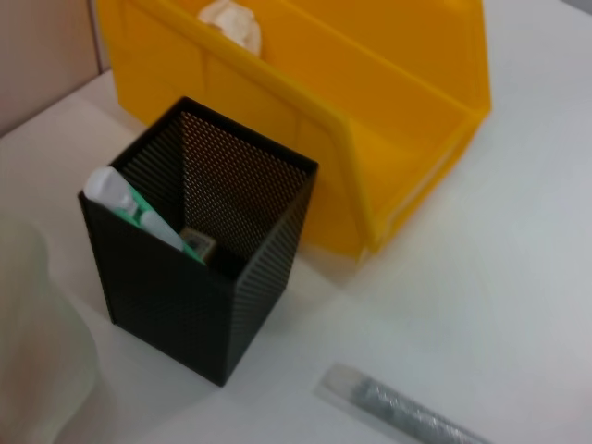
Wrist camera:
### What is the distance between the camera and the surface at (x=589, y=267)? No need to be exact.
Around 15 inches.

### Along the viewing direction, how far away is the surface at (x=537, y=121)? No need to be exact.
18 inches.

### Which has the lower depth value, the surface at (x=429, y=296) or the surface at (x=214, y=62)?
It's the surface at (x=214, y=62).

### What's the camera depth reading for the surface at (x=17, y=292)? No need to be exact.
It's roughly 11 inches from the lens.

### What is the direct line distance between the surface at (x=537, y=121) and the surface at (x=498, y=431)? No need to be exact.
About 10 inches, straight-line.

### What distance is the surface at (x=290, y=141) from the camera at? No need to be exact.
Looks like 11 inches.

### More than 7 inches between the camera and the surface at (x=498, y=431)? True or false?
True

